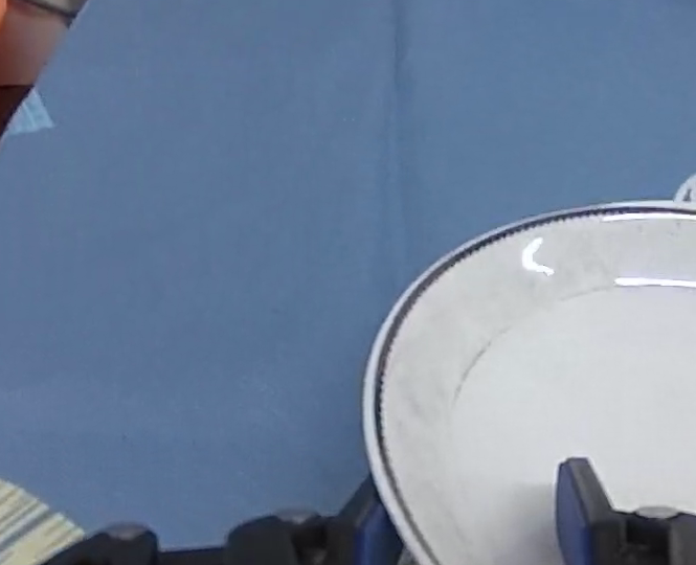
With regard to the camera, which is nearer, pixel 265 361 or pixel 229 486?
pixel 229 486

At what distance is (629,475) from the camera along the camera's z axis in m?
0.167

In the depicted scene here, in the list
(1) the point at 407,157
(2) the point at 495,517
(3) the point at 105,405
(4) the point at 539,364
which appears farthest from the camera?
(1) the point at 407,157

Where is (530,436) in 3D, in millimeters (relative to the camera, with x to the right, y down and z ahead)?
(41, 36, 174)

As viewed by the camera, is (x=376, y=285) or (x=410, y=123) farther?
(x=410, y=123)

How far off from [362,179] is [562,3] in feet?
0.644

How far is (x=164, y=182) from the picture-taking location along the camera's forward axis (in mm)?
292

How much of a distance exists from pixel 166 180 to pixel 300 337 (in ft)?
0.307

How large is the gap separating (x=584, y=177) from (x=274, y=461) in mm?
169

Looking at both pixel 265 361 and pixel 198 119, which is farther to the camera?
pixel 198 119

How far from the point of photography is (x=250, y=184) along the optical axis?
291 mm

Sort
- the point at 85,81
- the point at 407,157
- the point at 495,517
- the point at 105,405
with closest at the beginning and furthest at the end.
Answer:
1. the point at 495,517
2. the point at 105,405
3. the point at 407,157
4. the point at 85,81

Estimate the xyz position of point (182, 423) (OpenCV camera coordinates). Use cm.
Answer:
(-4.9, 4.0, 22.0)

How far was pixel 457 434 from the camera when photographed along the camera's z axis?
6.84 inches

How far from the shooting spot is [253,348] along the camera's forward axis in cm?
23.8

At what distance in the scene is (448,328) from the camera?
0.607 feet

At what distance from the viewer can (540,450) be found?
172mm

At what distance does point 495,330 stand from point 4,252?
18.1 centimetres

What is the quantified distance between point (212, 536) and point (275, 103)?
0.635 ft

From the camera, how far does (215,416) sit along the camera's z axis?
0.221 meters

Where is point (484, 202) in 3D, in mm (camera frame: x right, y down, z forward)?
(50, -30, 285)

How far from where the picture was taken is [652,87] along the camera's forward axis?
34.8 centimetres

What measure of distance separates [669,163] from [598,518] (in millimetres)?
234
